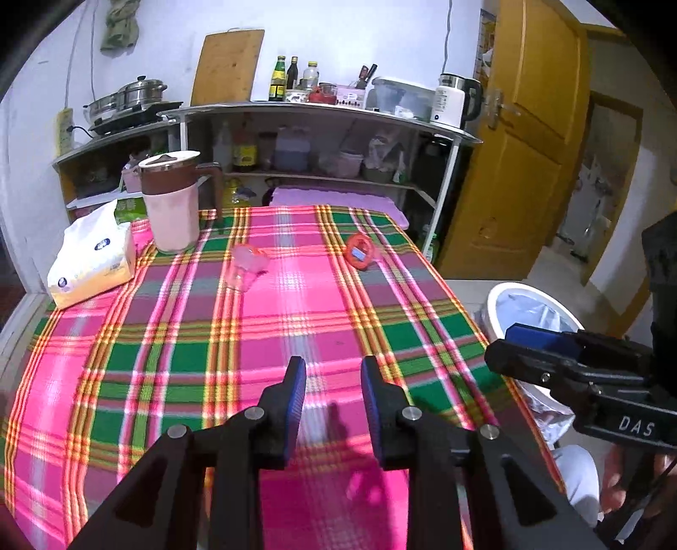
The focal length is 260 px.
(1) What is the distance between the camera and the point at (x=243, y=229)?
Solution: 39.0 centimetres.
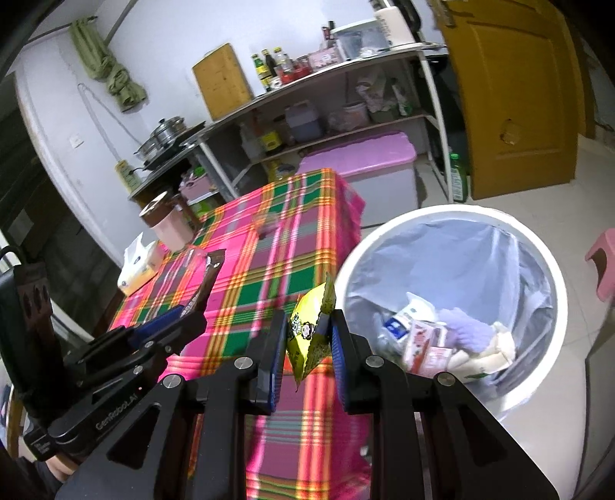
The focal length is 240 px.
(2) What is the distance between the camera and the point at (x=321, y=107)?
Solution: 109.7 centimetres.
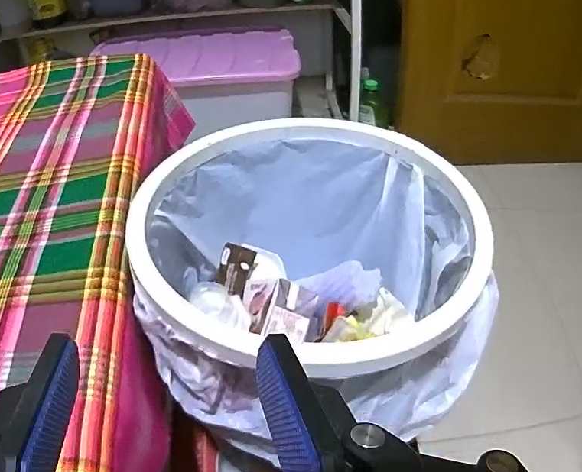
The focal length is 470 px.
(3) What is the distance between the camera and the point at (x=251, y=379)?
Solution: 24.8 centimetres.
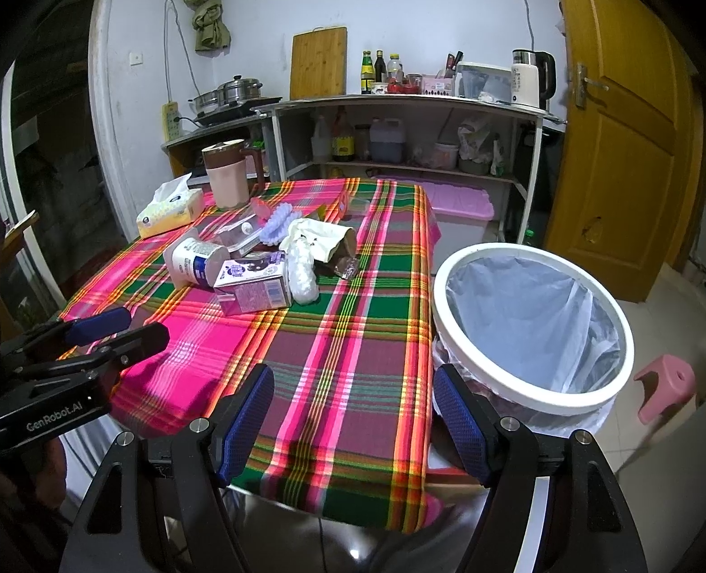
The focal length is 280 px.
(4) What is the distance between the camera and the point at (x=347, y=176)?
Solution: 138.0 centimetres.
